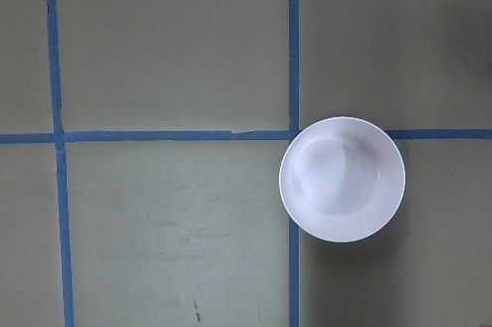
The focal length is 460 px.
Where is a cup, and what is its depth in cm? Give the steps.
Pixel: (341, 177)
Edges: (298, 135), (386, 223)
Size in the image = √((386 - 298)² + (223 - 135)²) = 124 px
Real size ≈ 11.8 cm
Depth = focal length · real size / size in the image = 460 · 11.8 / 124 = 43.8 cm
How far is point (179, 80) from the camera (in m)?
0.46
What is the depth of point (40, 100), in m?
0.47
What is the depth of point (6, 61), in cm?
46.0
